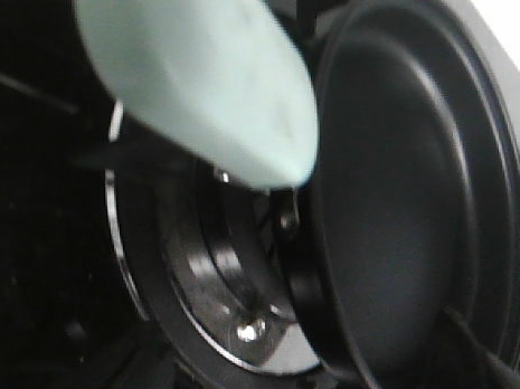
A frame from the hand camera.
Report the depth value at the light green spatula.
3.4 inches
